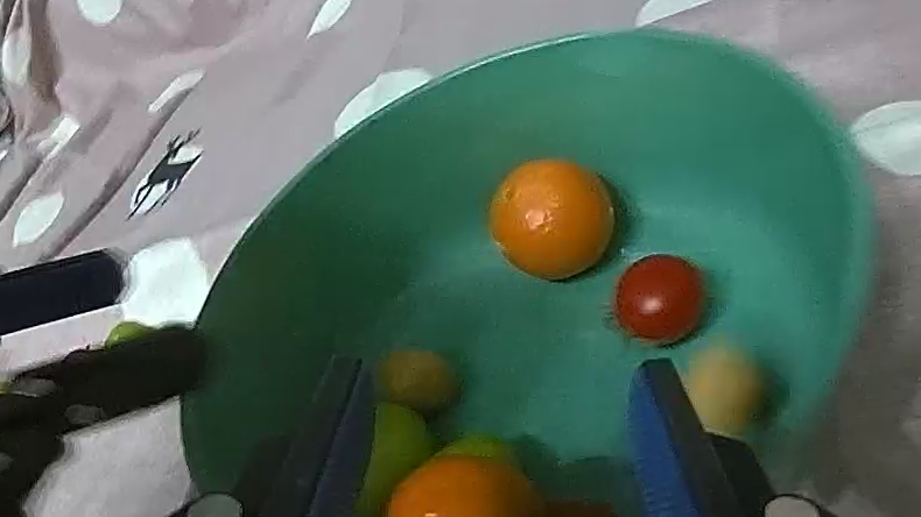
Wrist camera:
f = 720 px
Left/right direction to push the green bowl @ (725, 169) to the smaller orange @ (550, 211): left.
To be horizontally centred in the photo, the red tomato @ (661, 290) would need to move left.
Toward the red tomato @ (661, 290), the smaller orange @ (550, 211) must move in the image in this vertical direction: down.
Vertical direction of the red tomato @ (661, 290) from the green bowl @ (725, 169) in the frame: down
